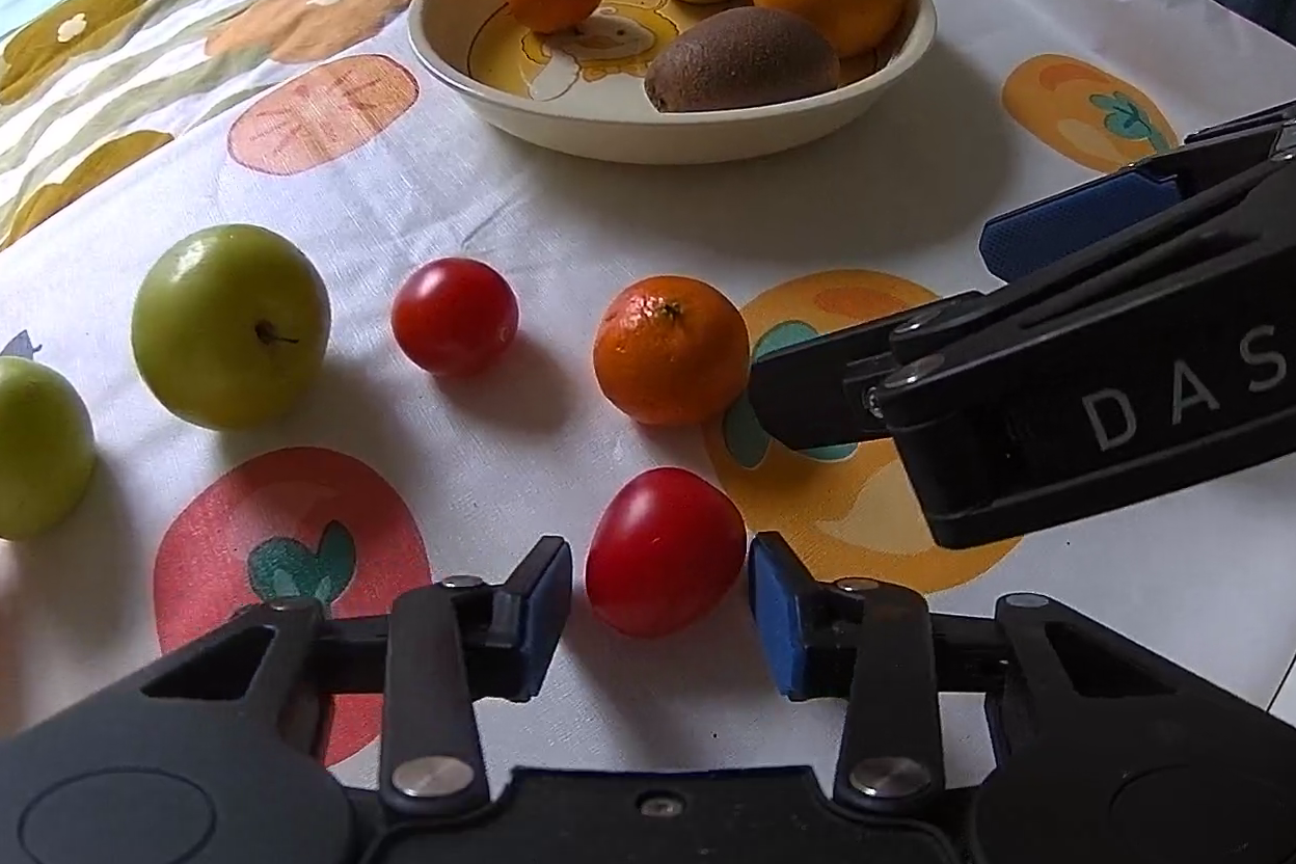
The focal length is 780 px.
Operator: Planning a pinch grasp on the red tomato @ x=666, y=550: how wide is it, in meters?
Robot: 0.027 meters, roughly.
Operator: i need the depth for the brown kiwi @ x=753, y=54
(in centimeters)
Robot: Close to 22.0 centimeters.
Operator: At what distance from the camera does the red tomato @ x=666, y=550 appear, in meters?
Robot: The camera is 0.138 meters from the red tomato @ x=666, y=550.
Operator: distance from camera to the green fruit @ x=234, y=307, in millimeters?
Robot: 164 millimeters from the camera.
